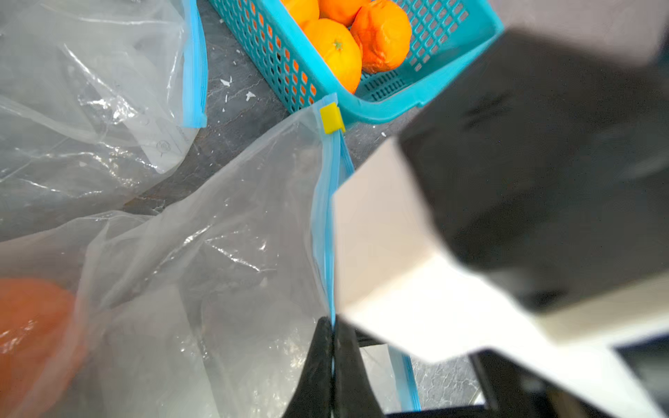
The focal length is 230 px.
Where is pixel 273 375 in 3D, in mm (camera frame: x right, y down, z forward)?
(-45, 123, 176)

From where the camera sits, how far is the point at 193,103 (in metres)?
0.158

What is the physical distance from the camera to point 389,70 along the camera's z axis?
321mm

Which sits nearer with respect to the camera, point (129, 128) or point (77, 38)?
point (77, 38)

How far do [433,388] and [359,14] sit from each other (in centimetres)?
36.9

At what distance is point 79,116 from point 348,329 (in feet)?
0.635

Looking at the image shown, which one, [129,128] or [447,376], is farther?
[447,376]

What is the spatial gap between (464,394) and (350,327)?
22.7 centimetres

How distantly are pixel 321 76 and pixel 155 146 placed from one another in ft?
0.462

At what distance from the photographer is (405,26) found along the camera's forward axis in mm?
263

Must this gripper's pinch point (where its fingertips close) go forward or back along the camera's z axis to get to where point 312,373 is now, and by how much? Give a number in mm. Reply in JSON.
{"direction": "back", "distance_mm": 28}

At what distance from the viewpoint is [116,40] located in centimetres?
13.9

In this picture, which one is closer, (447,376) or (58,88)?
(58,88)

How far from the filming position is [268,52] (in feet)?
0.655

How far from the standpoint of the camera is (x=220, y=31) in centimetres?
24.5

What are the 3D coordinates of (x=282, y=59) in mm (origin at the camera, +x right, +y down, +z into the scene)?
(-41, -105, 186)

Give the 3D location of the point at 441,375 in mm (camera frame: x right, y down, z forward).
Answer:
(103, 156, 223)

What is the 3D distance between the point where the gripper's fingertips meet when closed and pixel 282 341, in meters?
0.112

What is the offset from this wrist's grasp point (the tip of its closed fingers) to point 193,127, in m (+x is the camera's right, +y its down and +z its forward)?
(-0.096, -0.098, 0.065)

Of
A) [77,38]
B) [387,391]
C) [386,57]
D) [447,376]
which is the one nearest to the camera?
[77,38]

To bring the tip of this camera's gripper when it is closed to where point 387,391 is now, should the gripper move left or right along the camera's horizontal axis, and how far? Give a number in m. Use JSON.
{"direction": "right", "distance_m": 0.046}

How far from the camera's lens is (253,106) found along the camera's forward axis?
234 mm

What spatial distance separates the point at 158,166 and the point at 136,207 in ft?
0.107

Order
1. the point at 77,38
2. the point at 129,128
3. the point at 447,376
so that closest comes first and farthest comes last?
the point at 77,38 < the point at 129,128 < the point at 447,376

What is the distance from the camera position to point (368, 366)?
19.8cm

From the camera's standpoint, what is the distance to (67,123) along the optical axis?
0.143m
